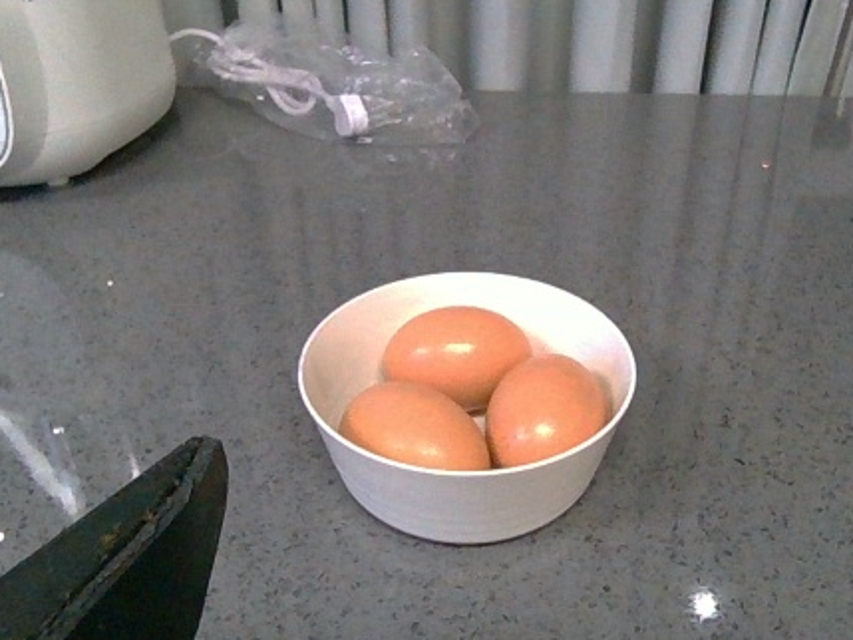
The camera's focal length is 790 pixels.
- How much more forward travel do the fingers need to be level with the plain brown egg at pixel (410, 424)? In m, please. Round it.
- 0.13 m
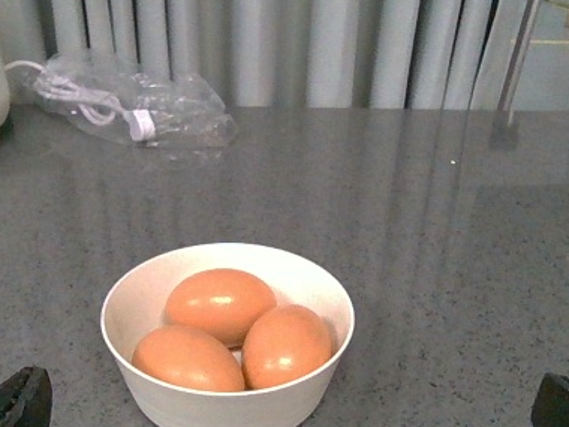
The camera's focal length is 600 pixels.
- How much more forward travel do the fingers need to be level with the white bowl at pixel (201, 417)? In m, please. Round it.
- 0.10 m
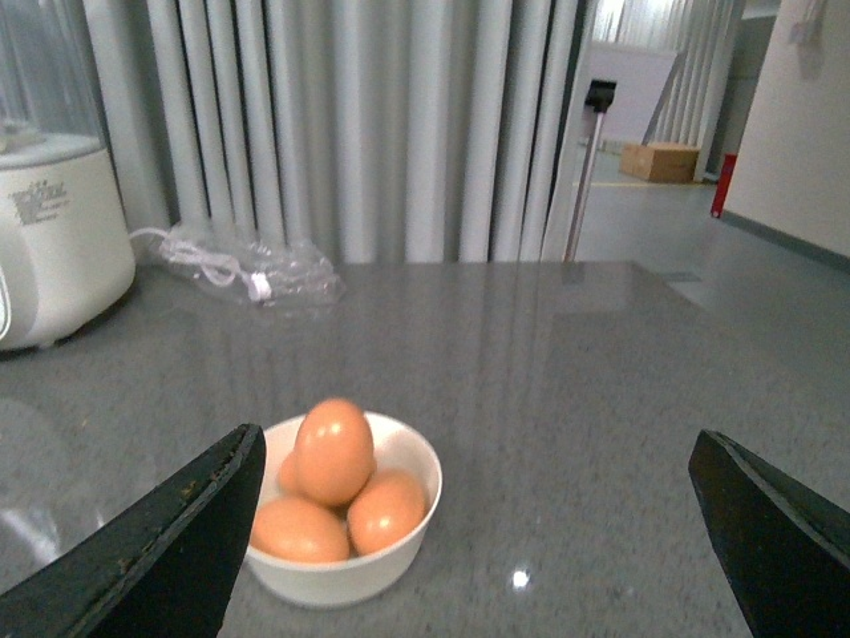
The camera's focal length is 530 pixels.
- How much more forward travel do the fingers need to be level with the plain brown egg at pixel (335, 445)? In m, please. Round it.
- 0.13 m
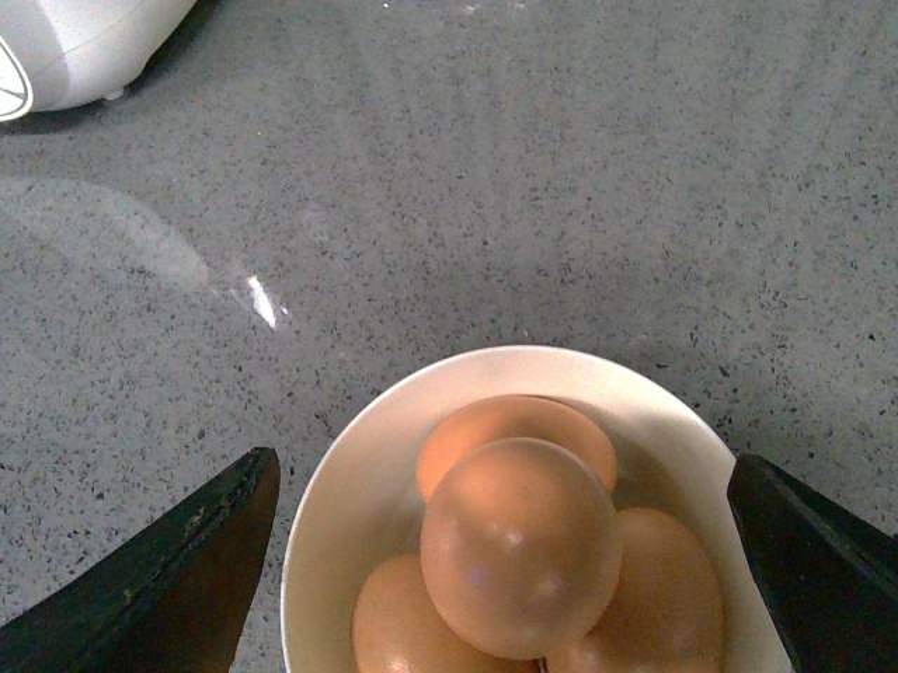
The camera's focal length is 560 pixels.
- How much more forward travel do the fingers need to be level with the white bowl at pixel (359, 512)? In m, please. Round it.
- 0.04 m
